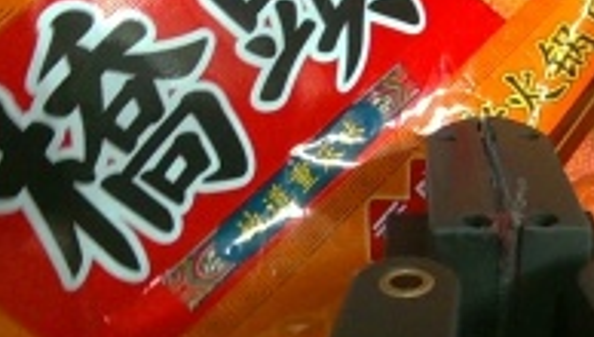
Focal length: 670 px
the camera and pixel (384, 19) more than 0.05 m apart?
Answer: yes
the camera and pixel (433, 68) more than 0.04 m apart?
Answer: yes
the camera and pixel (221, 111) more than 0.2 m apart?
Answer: no
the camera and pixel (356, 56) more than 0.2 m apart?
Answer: no
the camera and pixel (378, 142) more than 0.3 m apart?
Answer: no
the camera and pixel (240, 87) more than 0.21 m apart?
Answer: no
